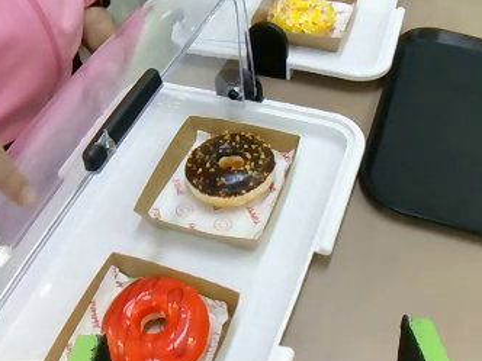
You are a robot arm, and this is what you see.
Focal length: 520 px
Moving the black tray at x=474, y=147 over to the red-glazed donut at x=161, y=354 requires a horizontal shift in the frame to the left.
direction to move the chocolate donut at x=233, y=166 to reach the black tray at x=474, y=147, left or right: right
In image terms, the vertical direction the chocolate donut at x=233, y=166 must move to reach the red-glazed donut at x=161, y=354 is down.
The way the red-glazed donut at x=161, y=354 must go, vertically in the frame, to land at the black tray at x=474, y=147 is up.
